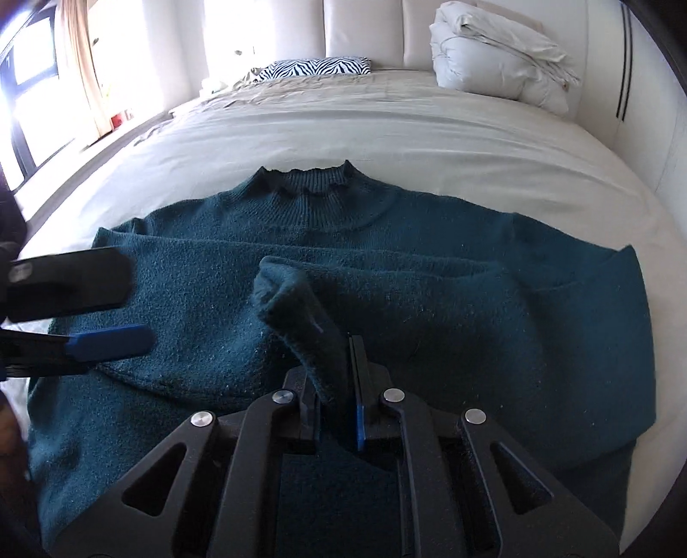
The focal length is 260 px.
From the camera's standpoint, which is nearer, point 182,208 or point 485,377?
point 485,377

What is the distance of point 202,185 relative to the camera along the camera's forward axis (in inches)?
11.94

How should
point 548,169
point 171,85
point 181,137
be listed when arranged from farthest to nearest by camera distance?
1. point 171,85
2. point 181,137
3. point 548,169

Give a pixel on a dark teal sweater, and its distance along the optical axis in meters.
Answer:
(430, 301), 0.161 meters

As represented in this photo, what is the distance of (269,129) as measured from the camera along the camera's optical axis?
1.426 ft

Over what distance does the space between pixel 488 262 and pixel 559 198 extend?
0.23 metres

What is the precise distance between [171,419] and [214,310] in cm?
8.1

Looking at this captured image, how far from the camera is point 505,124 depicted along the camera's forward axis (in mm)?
468

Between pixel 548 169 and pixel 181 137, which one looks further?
pixel 181 137

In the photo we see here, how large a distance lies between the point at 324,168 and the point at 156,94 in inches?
91.65

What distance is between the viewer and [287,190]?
10.35 inches

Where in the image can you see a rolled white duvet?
[494,56]

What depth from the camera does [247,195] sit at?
264mm

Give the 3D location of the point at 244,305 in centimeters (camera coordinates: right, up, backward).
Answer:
(-6.0, -1.8, -17.0)

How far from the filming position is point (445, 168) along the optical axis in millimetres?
294

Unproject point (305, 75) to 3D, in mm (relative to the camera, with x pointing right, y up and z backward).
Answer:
(-162, 1087, -1128)

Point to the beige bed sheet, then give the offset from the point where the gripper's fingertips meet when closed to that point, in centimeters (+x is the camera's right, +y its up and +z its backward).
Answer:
(387, 129), offset (8.4, 28.5, -26.5)

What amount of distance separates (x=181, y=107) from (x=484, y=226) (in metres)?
2.24

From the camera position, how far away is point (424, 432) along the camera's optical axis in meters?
0.06

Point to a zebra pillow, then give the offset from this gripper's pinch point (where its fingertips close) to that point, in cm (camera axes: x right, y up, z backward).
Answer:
(318, 67), offset (-9.7, 118.3, -99.2)

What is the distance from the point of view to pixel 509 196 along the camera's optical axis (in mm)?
257
